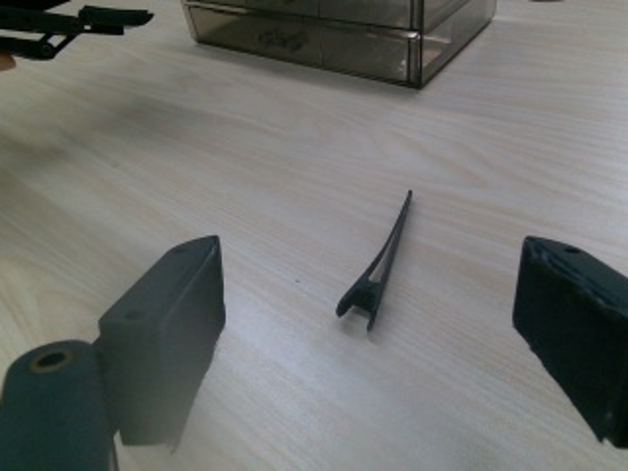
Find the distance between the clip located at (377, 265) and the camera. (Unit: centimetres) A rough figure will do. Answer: About 19 cm
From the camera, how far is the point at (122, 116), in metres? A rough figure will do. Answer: About 0.32 m
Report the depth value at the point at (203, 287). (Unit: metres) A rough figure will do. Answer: About 0.08 m
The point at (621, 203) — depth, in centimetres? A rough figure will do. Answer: About 19 cm
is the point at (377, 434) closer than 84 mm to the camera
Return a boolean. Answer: False
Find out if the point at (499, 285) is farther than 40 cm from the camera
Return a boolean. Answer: False
